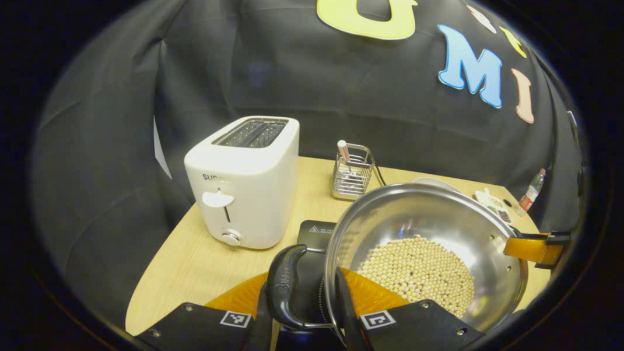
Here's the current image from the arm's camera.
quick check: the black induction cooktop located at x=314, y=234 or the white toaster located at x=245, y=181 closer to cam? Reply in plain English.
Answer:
I'd say the white toaster.
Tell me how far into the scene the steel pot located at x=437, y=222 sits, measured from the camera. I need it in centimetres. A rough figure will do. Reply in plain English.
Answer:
Its depth is about 23 centimetres.
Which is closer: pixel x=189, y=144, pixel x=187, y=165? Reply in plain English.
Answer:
Pixel x=187, y=165 is nearer the lens.
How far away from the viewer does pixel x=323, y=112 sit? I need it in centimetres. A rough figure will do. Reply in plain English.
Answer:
Estimated at 52 centimetres.
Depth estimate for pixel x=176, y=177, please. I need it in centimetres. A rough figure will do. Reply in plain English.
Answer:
Somewhere near 64 centimetres.
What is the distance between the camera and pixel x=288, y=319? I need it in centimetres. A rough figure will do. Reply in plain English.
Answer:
Approximately 7 centimetres.
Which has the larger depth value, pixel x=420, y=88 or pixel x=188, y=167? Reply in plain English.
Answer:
I think pixel x=420, y=88.
